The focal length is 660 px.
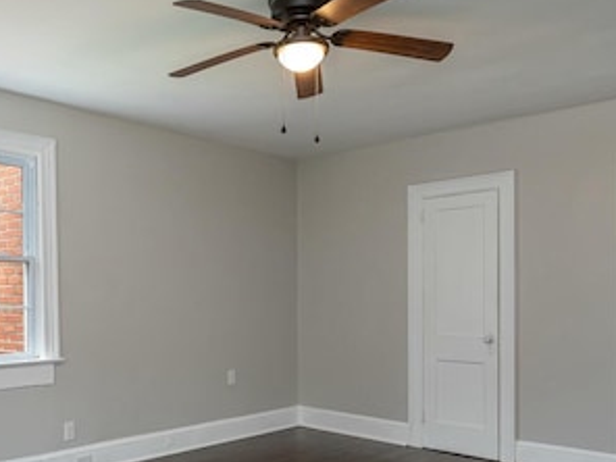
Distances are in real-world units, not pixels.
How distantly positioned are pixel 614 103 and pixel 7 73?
395cm

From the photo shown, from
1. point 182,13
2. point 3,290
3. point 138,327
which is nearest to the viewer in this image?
point 182,13

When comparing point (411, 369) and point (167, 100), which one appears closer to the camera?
point (167, 100)

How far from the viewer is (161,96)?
4.46 metres

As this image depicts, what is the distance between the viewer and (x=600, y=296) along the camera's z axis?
4852 mm

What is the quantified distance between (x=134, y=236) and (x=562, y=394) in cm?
335

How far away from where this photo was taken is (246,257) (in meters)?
6.00

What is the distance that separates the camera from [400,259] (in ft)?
19.1

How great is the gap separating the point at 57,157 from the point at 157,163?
2.99 feet

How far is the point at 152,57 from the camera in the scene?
3.75 meters

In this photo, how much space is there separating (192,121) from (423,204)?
202cm

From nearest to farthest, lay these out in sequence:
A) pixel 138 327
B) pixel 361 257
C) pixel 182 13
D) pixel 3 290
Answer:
1. pixel 182 13
2. pixel 3 290
3. pixel 138 327
4. pixel 361 257

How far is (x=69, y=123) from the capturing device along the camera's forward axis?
4639mm

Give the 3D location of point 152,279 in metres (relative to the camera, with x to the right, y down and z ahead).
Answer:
(-1.23, 0.39, 5.13)

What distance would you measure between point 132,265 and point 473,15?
115 inches

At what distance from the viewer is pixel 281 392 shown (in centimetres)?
622

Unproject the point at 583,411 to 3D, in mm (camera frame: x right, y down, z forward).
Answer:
(1910, 1282, 4825)

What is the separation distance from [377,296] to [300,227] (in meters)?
1.10

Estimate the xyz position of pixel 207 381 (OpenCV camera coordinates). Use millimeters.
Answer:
(-866, 1288, 5489)

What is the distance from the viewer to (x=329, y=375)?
244 inches

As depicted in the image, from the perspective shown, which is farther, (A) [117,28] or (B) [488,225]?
(B) [488,225]

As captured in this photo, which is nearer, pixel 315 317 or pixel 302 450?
pixel 302 450

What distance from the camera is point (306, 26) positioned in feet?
9.70
